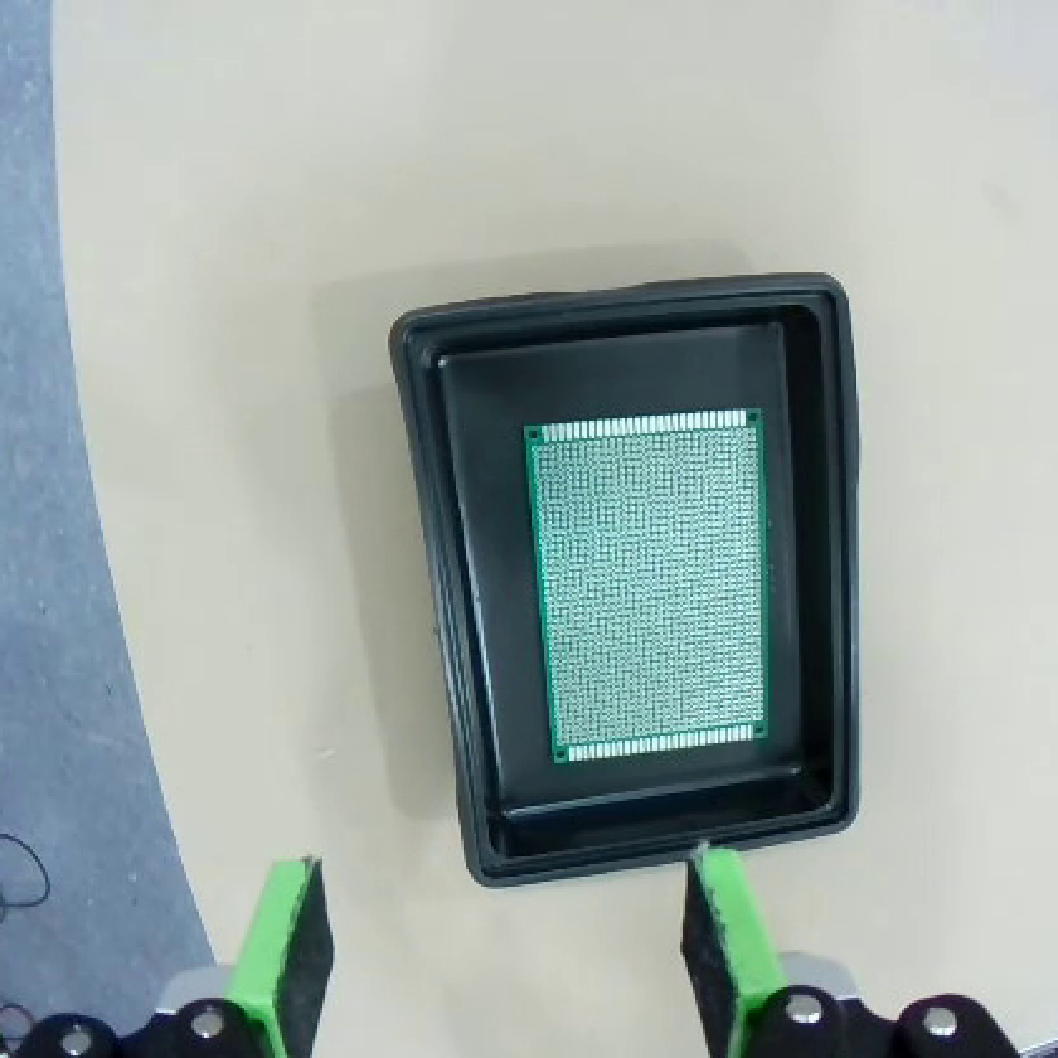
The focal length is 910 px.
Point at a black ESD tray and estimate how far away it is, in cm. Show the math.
Location: (497, 366)
Edges: (437, 600), (856, 540)
Size in pixels = √((856 − 437)² + (600 − 540)²) = 423 px
Physical size ≈ 13.3 cm
Depth = focal length × physical size ÷ size in pixels = 910 × 13.3 ÷ 423 = 28.6 cm
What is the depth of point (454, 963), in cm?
34.9
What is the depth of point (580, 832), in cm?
31.2
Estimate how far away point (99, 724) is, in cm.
122.4
